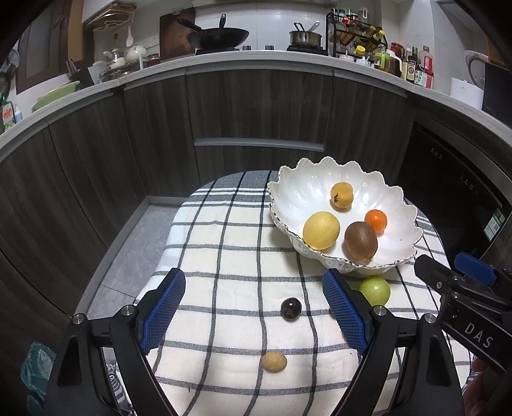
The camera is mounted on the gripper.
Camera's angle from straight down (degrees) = 51
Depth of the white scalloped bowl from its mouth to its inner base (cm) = 6.0
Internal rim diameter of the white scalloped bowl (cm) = 27.1
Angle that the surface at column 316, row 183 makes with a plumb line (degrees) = 45
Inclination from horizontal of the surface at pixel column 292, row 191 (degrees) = 51
